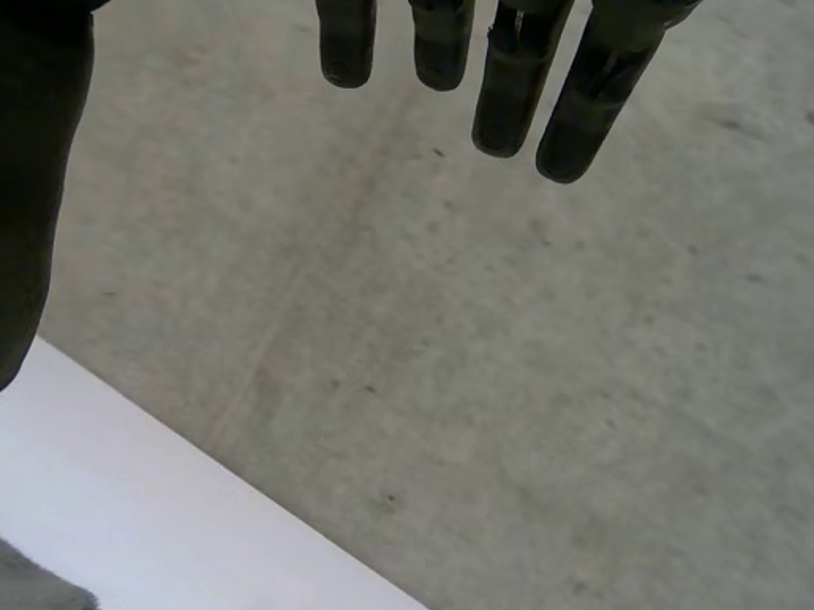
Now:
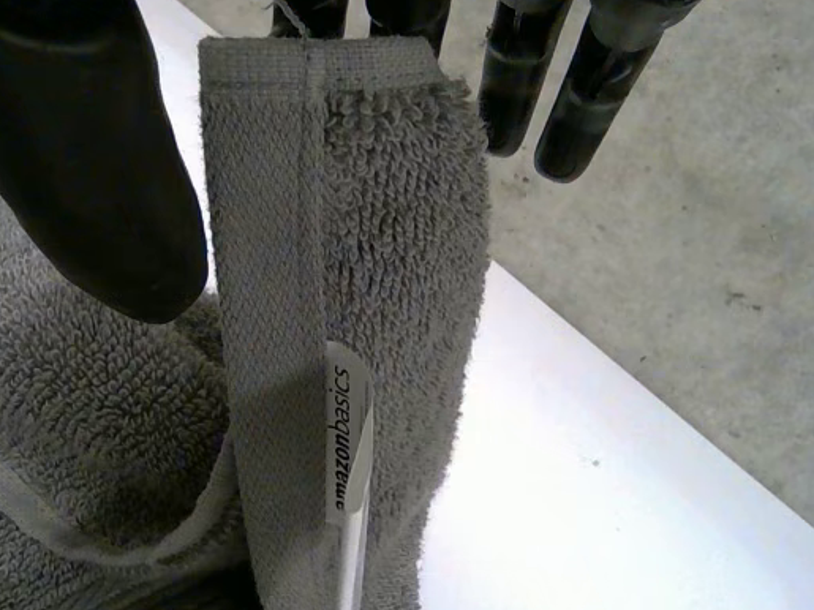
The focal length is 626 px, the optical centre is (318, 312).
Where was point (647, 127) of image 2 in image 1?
[479, 450]
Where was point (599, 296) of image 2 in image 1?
[472, 596]
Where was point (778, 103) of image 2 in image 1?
[570, 429]
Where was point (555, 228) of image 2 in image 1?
[423, 538]
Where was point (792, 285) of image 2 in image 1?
[619, 573]
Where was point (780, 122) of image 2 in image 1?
[575, 444]
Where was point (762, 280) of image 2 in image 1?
[596, 571]
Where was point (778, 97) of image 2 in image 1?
[569, 425]
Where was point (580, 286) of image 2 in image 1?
[455, 589]
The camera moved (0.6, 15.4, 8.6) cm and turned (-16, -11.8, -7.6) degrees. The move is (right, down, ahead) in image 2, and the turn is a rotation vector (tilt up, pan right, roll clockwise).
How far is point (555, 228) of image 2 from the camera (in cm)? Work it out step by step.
Same point in image 1: (423, 538)
Lens distortion: small
With the camera's turn undone = (423, 538) rotated by (16, 11.8, 7.6) degrees = (532, 381)
Disparity in y = 381 - 228 = 153 px
Pixels from centre = 381 - 312 = 69 px
Depth = (focal length * move down - pixels from centre * move ahead) / disparity = (626 * 15.4 - 69 * 8.6) / 153 = (9640.4 - 593.4) / 153 = 9047 / 153 = 59.1 cm
